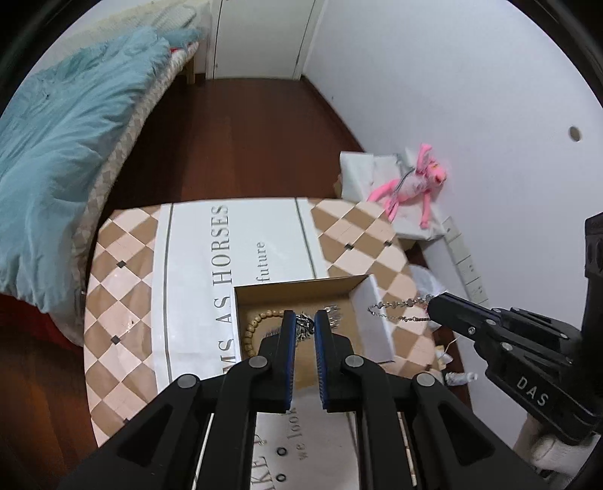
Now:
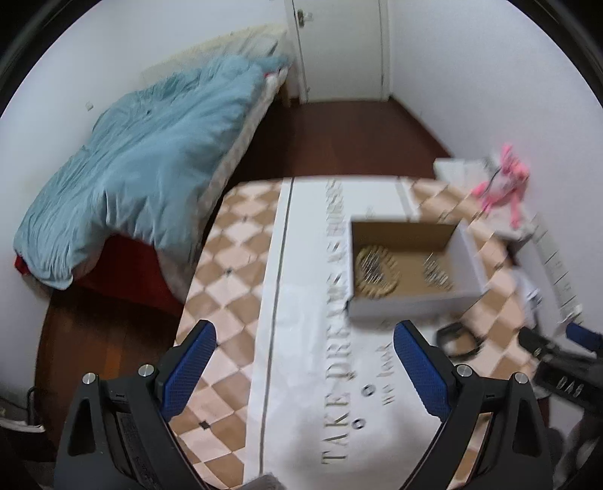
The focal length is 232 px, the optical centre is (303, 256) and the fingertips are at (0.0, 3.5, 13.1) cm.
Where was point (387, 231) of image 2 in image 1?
[278, 289]
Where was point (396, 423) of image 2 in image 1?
[315, 472]
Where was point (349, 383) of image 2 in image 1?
[263, 447]
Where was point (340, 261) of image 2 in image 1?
[229, 321]
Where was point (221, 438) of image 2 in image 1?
out of view
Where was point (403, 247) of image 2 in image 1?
[298, 299]
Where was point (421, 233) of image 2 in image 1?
[320, 287]
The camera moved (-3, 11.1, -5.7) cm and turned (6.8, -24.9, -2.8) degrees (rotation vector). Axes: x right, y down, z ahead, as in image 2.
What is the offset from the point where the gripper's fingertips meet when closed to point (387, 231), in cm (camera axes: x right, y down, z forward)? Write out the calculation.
In image 1: (278, 289)
Lens distortion: small
With the camera's turn undone = (278, 289) rotated by (-6.8, 24.9, 2.8) degrees = (380, 322)
Parallax in y = 322 - 231 = 91 px
Pixels from centre = 322 - 256 = 66 px
Depth = (focal length × move down - pixels from centre × move ahead) / parallax = (232 × 11.1 - 66 × (-5.7)) / 91 = (2575.2 - (-376.2)) / 91 = 2951.4 / 91 = 32.4 cm
Right of the camera ≈ 12.5 cm
Down from the camera ≈ -3.6 cm
Offset = (right, down, depth) - fingertips = (12.5, -3.6, 32.4) - (0.0, 3.5, 13.1) = (12.5, -7.1, 19.3) cm
Between the fingers? no
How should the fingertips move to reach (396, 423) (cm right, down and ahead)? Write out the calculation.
In image 1: (315, 472)
Lens distortion: too large to triangulate
Depth by eye ≈ 20.7 cm
Right of the camera ≈ 11.2 cm
Down from the camera ≈ 20.0 cm
Offset = (right, down, depth) - fingertips = (11.2, 20.0, 20.7) - (0.0, 3.5, 13.1) = (11.2, 16.5, 7.6) cm
Between the fingers? no
